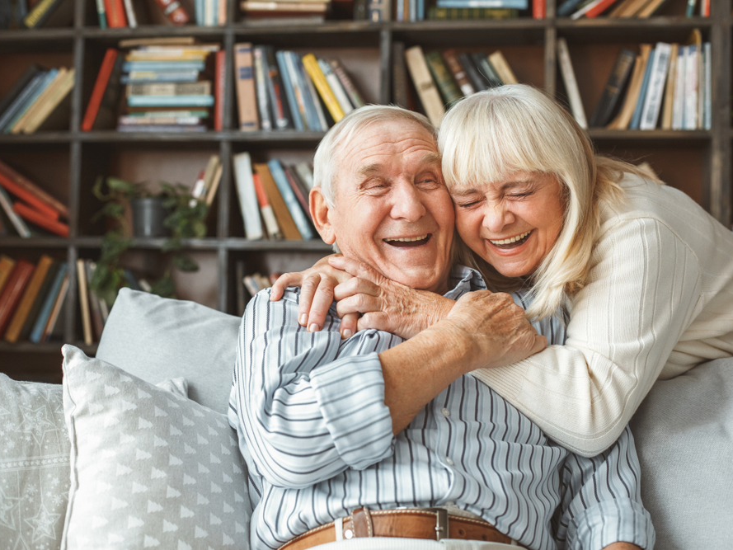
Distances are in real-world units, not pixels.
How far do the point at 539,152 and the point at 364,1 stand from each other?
1.79m

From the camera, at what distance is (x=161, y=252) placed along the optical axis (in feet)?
10.1

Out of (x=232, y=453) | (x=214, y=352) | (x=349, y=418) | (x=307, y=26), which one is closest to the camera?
(x=349, y=418)

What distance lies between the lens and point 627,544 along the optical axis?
106 centimetres

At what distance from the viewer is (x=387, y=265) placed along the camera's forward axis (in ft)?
4.37

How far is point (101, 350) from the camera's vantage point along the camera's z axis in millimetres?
1442

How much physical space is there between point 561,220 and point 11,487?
3.83 ft

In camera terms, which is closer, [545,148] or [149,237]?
[545,148]

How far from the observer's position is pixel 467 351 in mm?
1038

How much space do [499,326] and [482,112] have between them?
1.52ft

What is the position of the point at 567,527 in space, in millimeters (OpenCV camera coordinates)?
(416, 521, 1197)

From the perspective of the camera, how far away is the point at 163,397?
1.12 metres

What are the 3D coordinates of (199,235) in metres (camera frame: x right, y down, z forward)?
(-0.78, -0.18, 2.72)

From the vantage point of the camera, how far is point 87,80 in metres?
2.84

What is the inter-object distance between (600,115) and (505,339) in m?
1.88

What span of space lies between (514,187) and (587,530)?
70 centimetres

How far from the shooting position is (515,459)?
1.11 meters

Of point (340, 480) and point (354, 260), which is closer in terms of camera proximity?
point (340, 480)

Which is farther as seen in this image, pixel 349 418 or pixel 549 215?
pixel 549 215

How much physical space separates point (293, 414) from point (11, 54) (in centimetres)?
313

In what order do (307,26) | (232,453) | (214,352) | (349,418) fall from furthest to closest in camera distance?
(307,26) → (214,352) → (232,453) → (349,418)

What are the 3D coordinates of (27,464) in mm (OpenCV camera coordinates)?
(-581, 326, 1013)

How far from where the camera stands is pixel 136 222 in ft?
9.20
